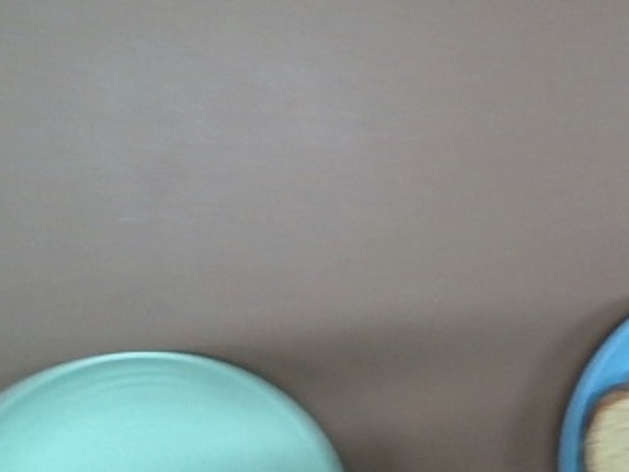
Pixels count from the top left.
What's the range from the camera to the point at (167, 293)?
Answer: Around 39.8 cm.
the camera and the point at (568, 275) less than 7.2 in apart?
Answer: Nope.
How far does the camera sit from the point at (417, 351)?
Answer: Around 40.9 cm.
